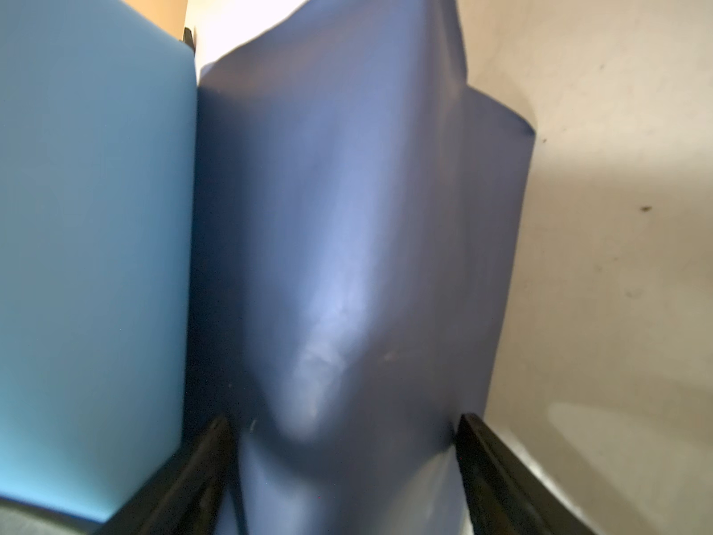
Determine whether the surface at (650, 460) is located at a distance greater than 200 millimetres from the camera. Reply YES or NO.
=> NO
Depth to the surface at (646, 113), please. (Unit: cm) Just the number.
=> 8.4
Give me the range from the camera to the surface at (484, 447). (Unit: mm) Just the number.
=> 83
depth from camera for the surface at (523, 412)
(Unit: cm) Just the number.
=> 10.2
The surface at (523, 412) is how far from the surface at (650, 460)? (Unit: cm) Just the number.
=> 3.0
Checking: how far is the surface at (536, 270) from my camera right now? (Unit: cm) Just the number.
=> 10.2
